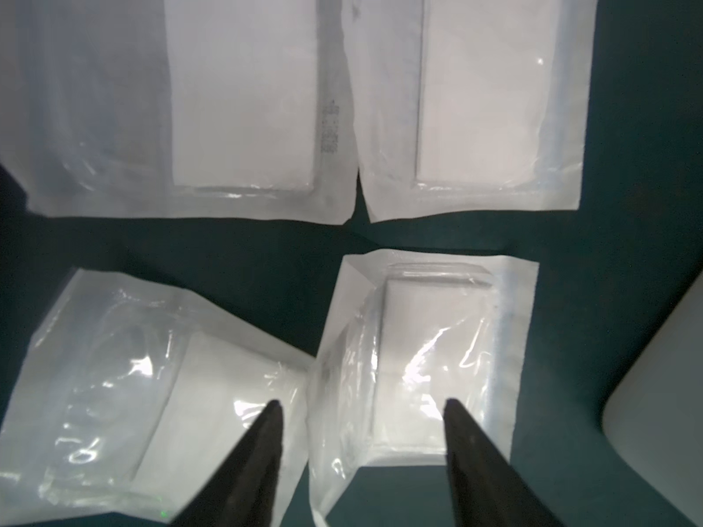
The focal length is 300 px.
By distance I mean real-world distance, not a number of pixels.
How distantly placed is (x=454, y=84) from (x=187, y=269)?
12.4cm

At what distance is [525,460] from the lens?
0.507 ft

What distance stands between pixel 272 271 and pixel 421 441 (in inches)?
4.04

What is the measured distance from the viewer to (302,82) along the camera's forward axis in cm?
10.4

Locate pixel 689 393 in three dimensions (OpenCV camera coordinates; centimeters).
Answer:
(15.1, 5.4, 12.7)

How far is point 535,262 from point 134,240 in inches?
6.59

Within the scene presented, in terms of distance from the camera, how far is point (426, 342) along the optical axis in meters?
0.13

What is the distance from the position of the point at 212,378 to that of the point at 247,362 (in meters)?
0.01

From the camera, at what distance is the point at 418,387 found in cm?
13.5

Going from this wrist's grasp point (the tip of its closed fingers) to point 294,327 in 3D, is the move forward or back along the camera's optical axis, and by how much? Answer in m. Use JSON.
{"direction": "forward", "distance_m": 0.030}

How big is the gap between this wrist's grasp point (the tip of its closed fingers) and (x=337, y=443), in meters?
0.04

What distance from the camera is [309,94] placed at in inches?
4.13

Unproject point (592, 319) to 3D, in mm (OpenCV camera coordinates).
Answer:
(121, 26, 144)

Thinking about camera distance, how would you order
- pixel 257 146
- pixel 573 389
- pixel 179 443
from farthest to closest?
pixel 573 389, pixel 179 443, pixel 257 146

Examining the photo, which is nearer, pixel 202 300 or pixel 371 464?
pixel 202 300

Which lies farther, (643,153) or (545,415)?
(545,415)

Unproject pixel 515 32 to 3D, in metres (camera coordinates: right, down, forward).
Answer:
(0.065, -0.085, 0.111)

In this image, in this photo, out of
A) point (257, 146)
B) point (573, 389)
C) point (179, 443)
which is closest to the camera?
point (257, 146)

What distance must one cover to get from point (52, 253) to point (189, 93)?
0.07 metres

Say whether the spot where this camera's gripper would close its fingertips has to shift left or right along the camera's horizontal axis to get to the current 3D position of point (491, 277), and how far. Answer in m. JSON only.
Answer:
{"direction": "right", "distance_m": 0.059}

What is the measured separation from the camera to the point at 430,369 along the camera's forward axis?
0.13m

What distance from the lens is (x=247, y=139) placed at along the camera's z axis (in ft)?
0.35

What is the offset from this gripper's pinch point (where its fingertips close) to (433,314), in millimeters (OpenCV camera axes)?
(32, -27, 33)

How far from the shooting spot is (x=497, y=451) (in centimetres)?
7.2

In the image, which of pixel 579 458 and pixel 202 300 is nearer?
pixel 202 300

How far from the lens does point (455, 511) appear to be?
8.6 cm

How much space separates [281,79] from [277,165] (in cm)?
2.7
